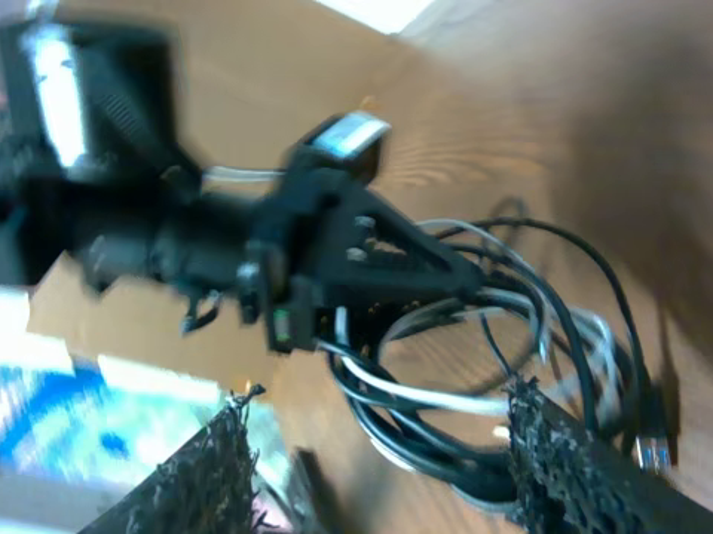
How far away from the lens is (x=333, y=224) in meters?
0.217

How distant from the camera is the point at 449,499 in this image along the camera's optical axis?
0.356m

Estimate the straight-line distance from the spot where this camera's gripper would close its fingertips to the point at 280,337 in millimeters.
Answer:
151

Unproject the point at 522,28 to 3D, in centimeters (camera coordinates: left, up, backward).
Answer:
(-16.4, 23.7, -47.2)

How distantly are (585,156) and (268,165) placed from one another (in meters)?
0.722

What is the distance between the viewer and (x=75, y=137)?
0.659 feet

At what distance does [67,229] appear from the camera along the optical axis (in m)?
0.226

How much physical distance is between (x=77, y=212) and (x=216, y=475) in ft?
0.623

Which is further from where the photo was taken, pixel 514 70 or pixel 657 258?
pixel 514 70

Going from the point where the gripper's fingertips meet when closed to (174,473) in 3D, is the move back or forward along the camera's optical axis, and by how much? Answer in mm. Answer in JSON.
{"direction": "back", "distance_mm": 25}

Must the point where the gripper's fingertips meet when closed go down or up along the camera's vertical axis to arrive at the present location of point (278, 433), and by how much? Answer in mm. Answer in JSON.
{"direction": "down", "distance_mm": 267}

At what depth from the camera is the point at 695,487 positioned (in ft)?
0.663

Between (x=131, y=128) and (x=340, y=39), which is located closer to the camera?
(x=131, y=128)

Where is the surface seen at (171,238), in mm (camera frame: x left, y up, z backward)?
(85, 13, -223)

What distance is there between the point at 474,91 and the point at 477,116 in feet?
0.138

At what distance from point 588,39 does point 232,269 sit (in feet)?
1.078

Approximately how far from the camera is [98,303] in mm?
918

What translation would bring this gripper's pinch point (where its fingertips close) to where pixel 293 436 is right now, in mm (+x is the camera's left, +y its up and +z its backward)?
(103, -242, -689)

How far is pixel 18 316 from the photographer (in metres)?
0.885

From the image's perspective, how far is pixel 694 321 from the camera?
22.4 cm

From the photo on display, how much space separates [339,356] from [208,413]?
0.886 metres

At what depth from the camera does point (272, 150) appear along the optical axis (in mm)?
955

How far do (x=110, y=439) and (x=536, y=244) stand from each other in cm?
95.4

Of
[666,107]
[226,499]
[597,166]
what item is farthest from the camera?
[597,166]

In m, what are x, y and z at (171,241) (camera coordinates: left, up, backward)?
(0.085, 0.012, -0.223)

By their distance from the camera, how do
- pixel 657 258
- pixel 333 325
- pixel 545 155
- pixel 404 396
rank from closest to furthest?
pixel 404 396
pixel 333 325
pixel 657 258
pixel 545 155
